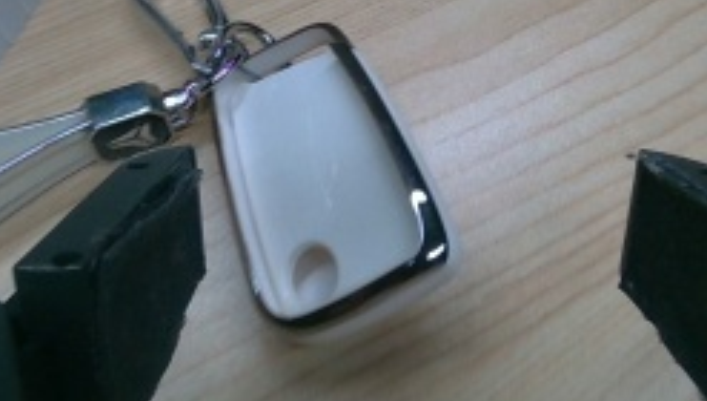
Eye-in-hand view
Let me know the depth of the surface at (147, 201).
0.082 metres
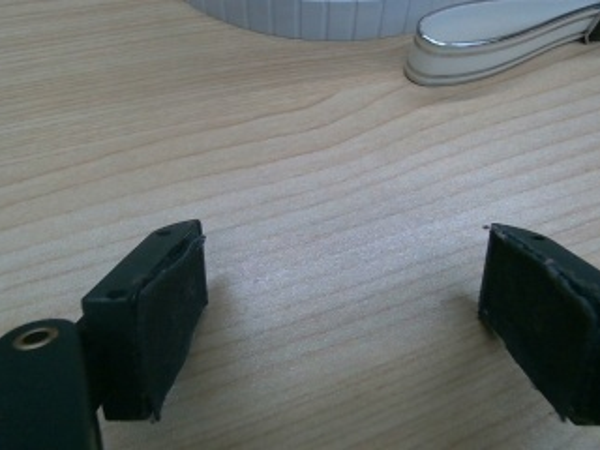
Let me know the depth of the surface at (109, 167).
0.126 metres
